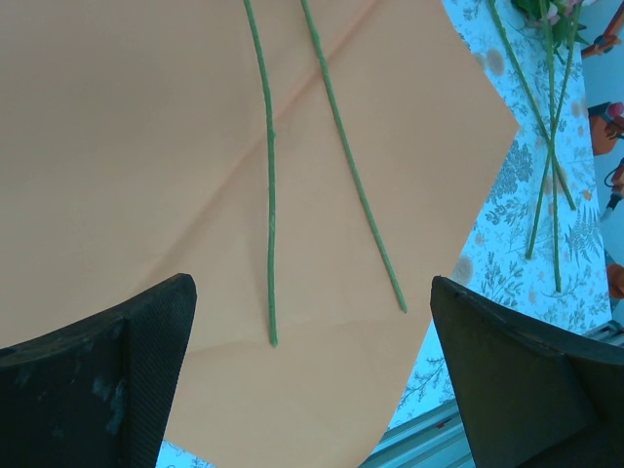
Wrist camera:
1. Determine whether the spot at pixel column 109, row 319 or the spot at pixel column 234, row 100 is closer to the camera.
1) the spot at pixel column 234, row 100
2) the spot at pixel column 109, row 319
2
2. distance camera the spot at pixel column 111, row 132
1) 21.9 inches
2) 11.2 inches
2
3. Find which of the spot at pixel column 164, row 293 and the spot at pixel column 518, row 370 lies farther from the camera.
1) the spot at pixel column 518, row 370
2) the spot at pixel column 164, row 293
2
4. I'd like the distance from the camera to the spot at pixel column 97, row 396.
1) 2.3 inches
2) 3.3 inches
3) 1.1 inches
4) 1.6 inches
2
